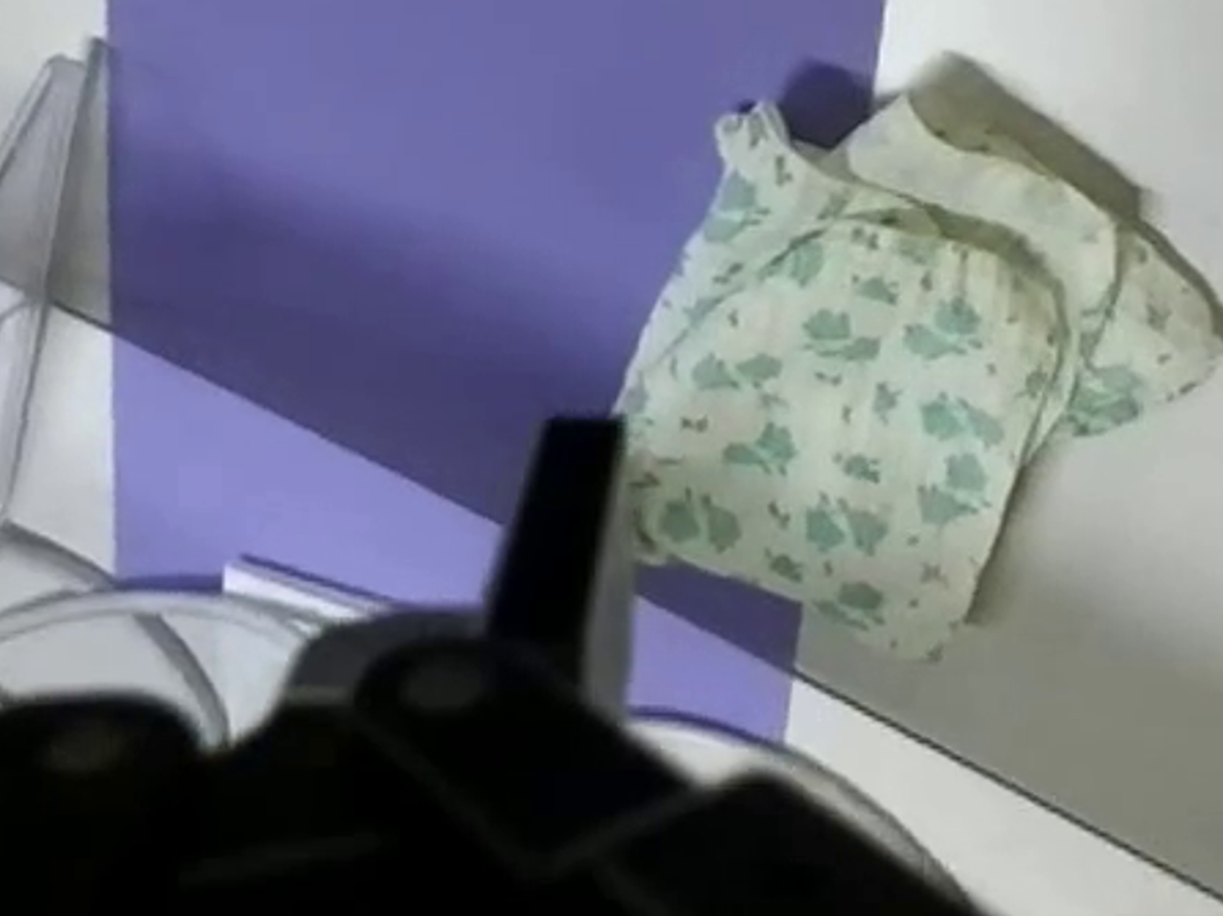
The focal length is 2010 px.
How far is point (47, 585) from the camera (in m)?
0.755
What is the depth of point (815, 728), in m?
0.687
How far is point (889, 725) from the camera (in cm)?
68.2
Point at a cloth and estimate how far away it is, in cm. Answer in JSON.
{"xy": [854, 388], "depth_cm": 60.9}
